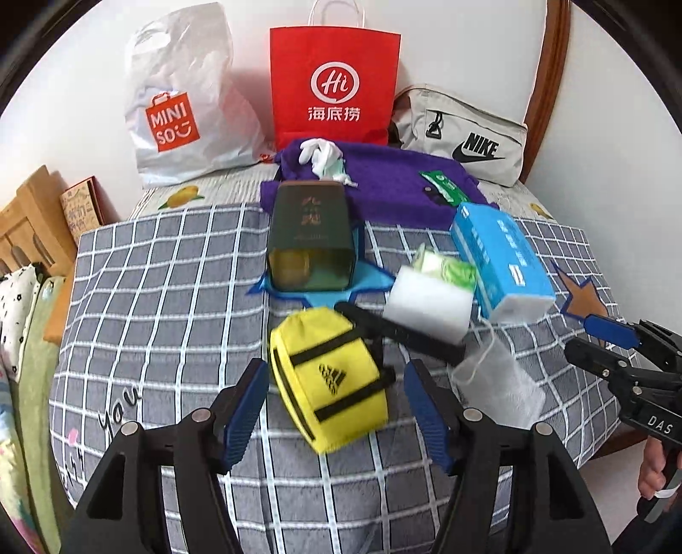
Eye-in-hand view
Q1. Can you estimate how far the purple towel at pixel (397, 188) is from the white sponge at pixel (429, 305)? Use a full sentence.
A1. In the real scene, the white sponge at pixel (429, 305) and the purple towel at pixel (397, 188) are separated by 253 mm, point to point.

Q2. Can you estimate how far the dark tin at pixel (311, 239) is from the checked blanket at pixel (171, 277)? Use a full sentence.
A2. In the real scene, the checked blanket at pixel (171, 277) and the dark tin at pixel (311, 239) are separated by 179 mm, point to point.

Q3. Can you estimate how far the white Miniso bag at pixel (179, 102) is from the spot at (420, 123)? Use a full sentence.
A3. In the real scene, the spot at (420, 123) and the white Miniso bag at pixel (179, 102) are separated by 449 mm, point to point.

